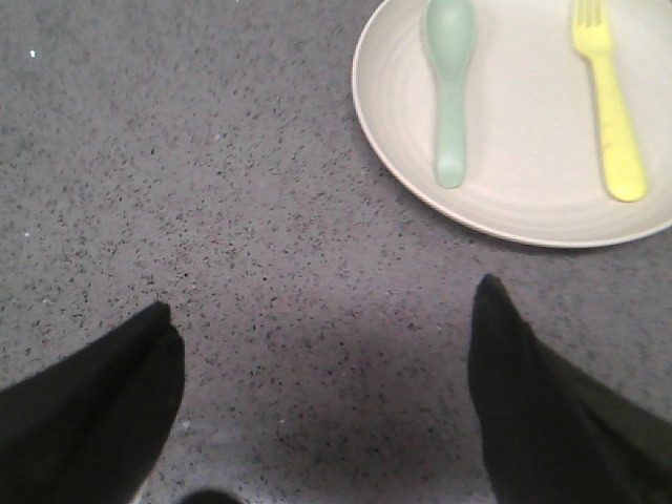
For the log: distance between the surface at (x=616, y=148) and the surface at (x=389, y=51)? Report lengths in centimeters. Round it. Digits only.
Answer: 16
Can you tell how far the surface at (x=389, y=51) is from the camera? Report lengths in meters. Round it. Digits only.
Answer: 0.35
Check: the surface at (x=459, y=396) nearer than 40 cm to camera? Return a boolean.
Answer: true
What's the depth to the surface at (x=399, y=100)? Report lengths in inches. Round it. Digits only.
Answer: 14
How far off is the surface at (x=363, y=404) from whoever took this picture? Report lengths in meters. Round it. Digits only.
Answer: 0.27
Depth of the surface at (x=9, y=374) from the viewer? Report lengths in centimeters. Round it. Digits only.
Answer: 28
